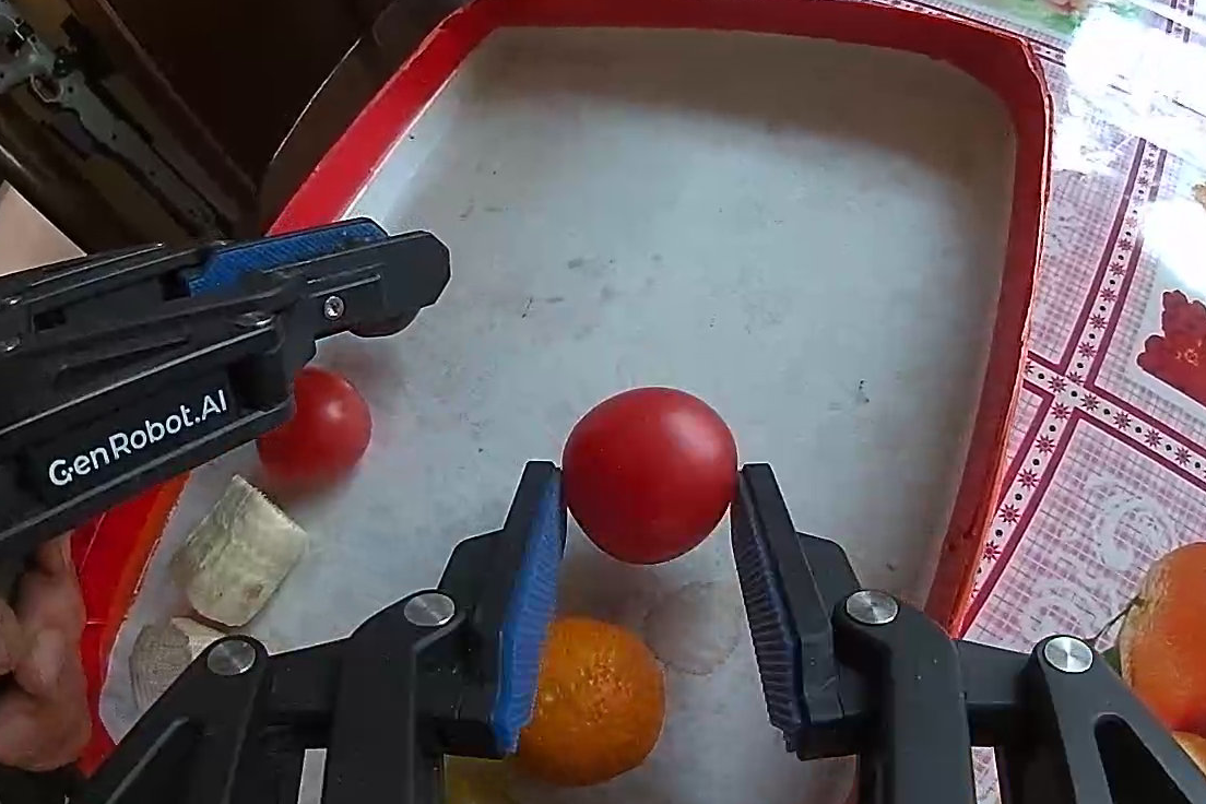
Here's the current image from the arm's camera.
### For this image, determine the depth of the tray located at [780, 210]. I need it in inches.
Maybe 7.0in.

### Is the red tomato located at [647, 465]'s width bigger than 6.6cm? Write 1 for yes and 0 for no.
0

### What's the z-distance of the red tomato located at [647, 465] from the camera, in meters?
Maybe 0.111m.

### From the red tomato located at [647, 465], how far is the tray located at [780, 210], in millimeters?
~93mm

